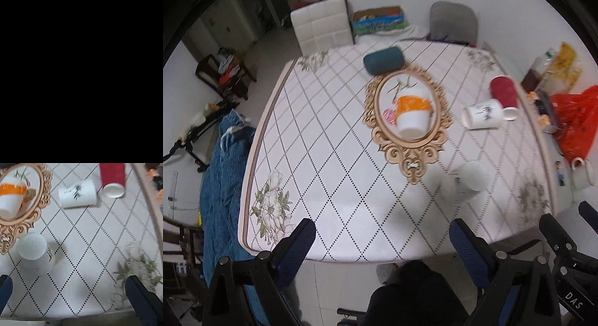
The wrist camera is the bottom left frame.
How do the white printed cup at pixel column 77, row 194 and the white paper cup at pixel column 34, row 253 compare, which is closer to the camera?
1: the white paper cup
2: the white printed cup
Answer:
1
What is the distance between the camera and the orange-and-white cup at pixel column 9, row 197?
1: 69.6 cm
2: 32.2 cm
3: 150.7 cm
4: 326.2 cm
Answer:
2
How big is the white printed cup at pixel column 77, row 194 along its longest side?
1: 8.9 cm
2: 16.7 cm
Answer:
1
